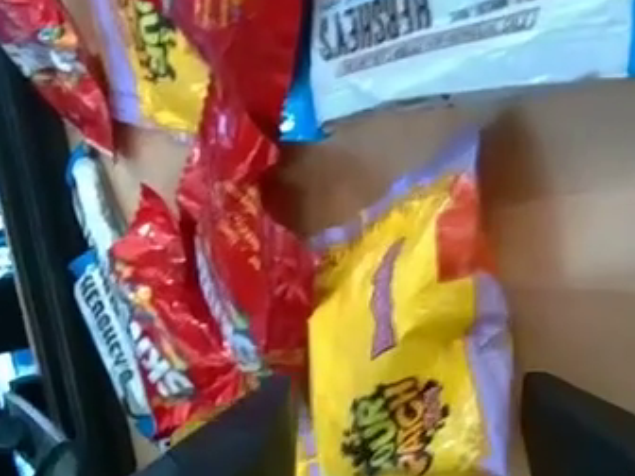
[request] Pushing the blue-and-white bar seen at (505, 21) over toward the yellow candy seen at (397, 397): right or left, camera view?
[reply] left
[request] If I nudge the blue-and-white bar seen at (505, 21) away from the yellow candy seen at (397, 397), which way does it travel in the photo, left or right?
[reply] right
